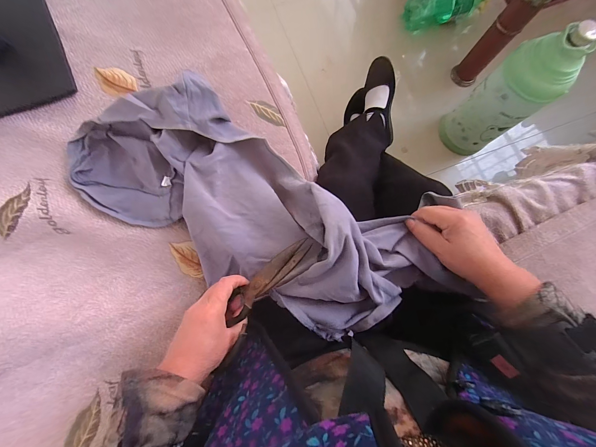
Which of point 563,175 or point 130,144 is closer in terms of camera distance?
point 130,144

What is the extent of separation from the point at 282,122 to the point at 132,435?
45.1 cm

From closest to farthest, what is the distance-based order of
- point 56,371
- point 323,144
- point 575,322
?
point 575,322 → point 56,371 → point 323,144

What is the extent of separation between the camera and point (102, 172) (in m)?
0.404

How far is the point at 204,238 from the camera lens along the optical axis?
37.9cm

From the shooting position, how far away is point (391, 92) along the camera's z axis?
69.0 centimetres

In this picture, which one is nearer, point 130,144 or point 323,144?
point 130,144

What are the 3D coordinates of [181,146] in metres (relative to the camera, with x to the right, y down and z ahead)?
(-0.168, -0.112, 0.375)

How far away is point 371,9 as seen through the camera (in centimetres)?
101.3

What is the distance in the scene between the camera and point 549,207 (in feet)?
1.410

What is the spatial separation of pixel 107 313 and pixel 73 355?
6.8 cm

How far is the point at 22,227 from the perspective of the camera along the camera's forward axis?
378mm

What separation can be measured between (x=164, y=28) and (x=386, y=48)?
0.955 metres

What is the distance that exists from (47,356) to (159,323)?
0.148 metres

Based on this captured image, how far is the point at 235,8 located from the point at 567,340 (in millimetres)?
660

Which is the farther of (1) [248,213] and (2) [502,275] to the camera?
(1) [248,213]

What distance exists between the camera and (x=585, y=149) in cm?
48.9

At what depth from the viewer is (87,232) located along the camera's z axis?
15.07 inches

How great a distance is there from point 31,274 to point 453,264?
569mm

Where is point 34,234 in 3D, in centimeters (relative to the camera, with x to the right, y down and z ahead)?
(-38.7, 1.7, 38.1)

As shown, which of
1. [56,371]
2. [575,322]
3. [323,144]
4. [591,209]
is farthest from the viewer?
[323,144]

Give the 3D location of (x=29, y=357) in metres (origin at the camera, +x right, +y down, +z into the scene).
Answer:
(-0.363, 0.181, 0.350)

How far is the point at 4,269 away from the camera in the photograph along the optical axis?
37.4 centimetres
